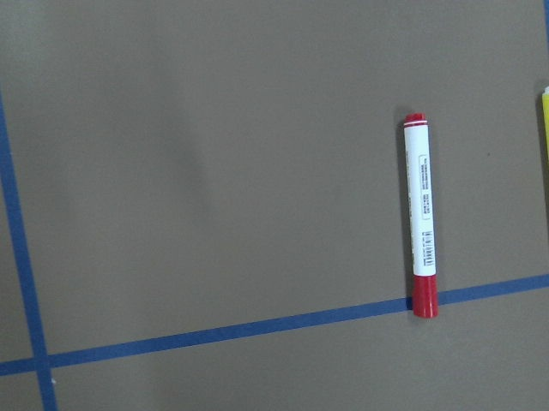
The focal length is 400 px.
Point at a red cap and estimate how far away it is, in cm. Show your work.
Location: (424, 295)
Edge pixels: (425, 276), (425, 318)
Apparent span = 318 − 276 = 42 px
Real span ≈ 3.0 cm
Distance = focal length × real span / apparent span = 400 × 3.0 / 42 = 28.6 cm
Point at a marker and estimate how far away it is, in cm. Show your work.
Location: (416, 128)
Edge pixels: (415, 113), (426, 317)
Apparent span = √((426 − 415)² + (317 − 113)²) = 204 px
Real span ≈ 14.7 cm
Distance = focal length × real span / apparent span = 400 × 14.7 / 204 = 28.8 cm
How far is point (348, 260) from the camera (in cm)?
29.3
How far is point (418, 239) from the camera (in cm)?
28.4
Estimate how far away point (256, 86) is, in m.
0.280
